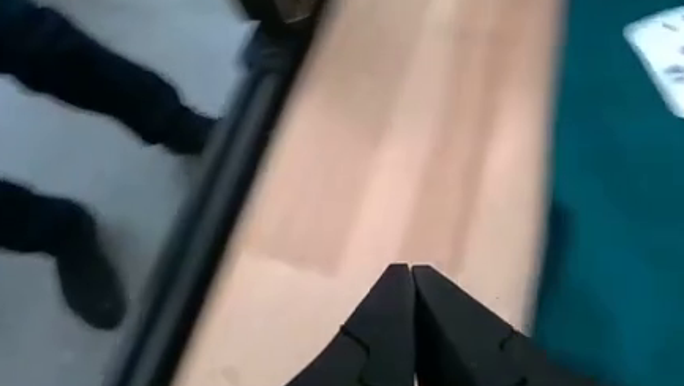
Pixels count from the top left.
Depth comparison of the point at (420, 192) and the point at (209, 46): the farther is the point at (209, 46).
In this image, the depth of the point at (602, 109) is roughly twenty-two centimetres.
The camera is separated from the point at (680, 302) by eighteen centimetres.
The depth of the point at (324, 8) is twenty-seven centimetres.
